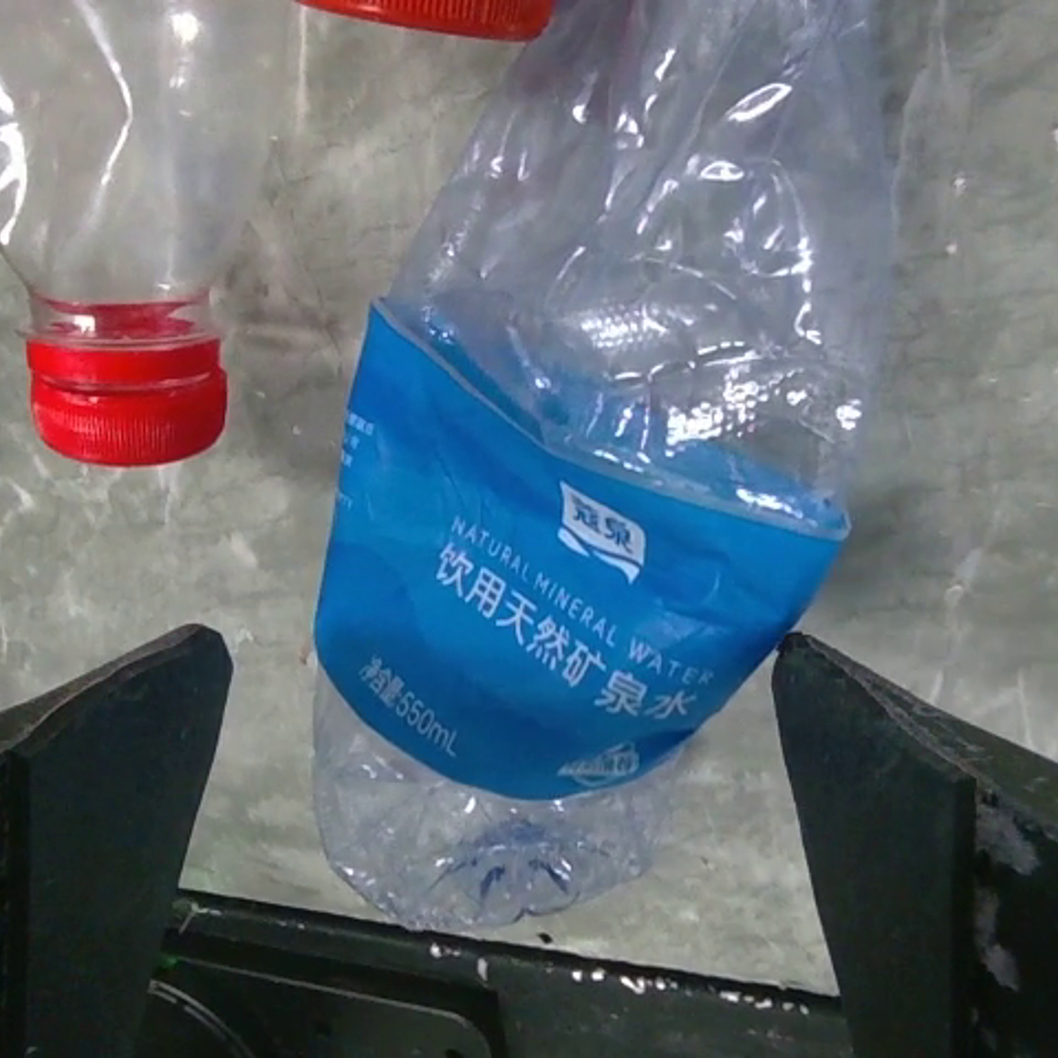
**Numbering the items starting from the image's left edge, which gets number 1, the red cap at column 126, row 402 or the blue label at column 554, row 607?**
the red cap

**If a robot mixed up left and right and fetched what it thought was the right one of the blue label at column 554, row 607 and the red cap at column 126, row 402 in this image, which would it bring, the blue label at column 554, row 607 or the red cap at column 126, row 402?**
the red cap

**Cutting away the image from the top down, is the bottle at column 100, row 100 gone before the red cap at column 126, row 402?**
yes

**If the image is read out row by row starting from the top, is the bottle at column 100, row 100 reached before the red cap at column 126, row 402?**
yes

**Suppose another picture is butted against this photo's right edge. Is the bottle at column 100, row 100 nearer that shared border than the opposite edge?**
no

